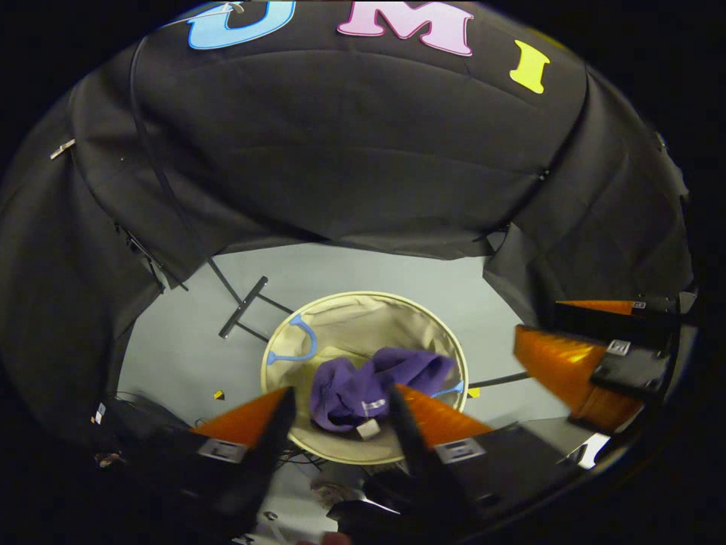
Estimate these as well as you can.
Q1. The pale grey floor seen at 373,269 and the point at 183,396: distance, in m?
A1. 0.990 meters

Q2. The point at 473,324 and the point at 215,245: distance, in m?
A2. 1.158 meters

Q3. The point at 314,218 and the point at 148,194: distance, in m?
A3. 0.634 meters

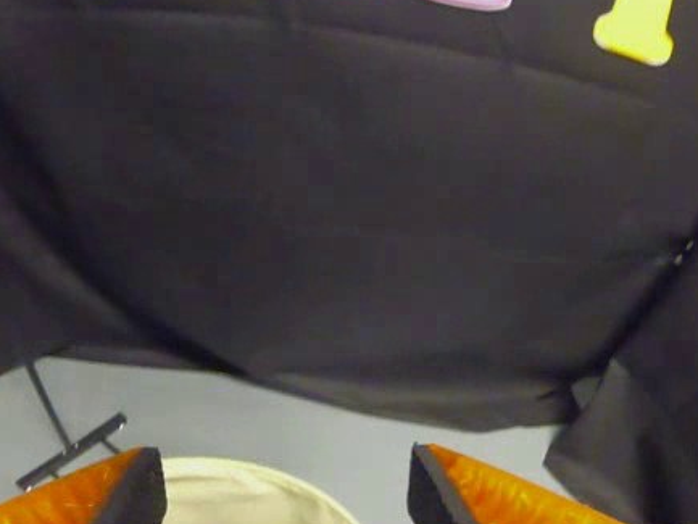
Q4. The black cloth wall seen at 300,192 and the point at 210,99: distance, in m?
A4. 0.240 meters

Q5. The point at 373,350 and the point at 623,336: distance, in m?
A5. 0.660 meters

Q6. The point at 452,439 and the point at 632,399: distance, in m?
A6. 0.494 meters

